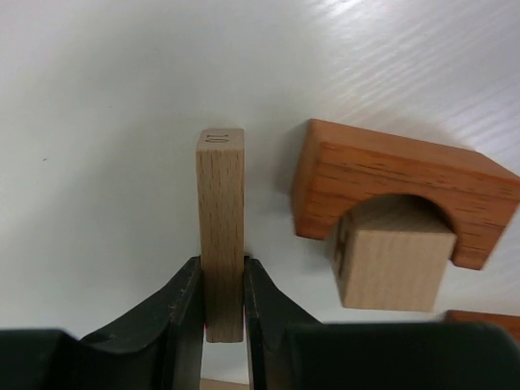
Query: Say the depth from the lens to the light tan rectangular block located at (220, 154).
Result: Roughly 109 millimetres from the viewpoint.
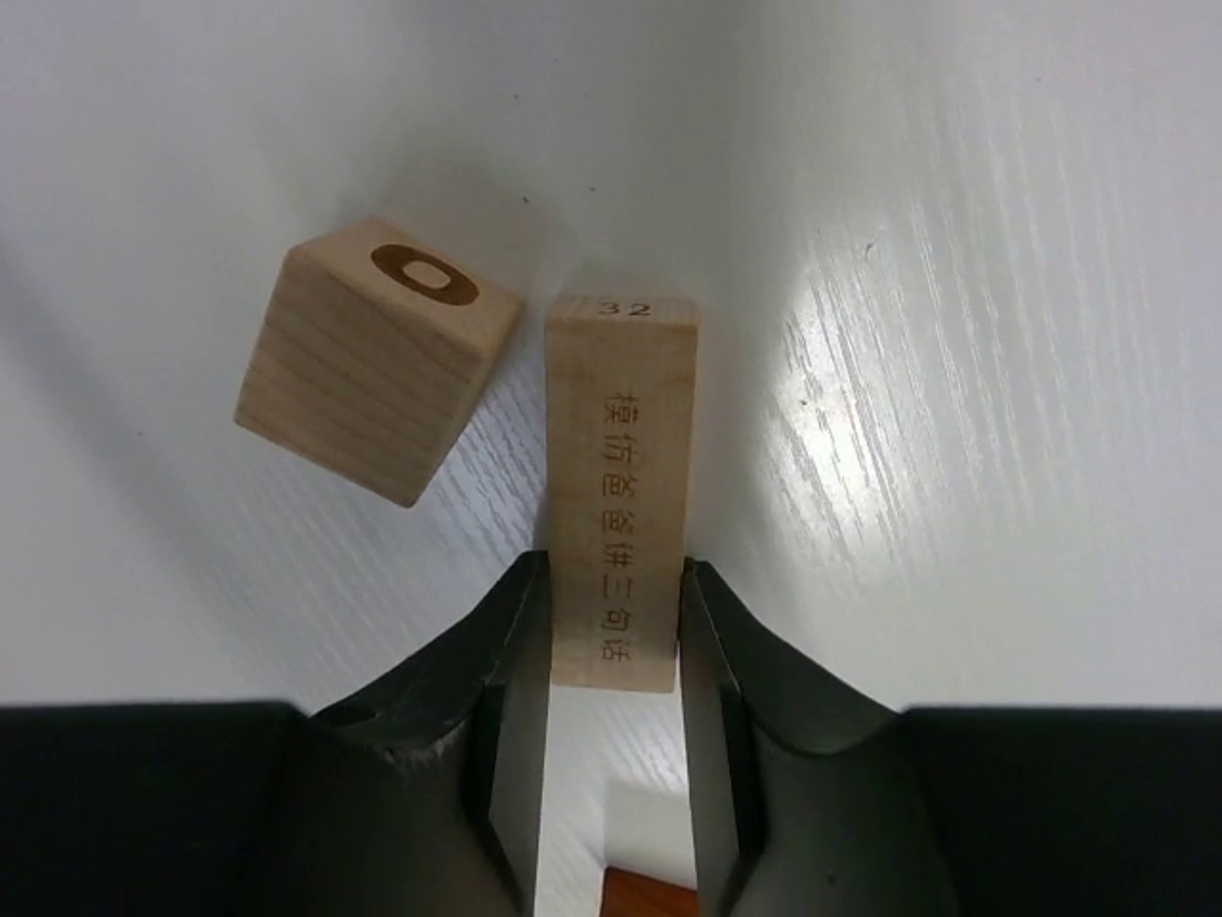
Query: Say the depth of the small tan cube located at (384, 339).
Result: Roughly 104 millimetres from the viewpoint.
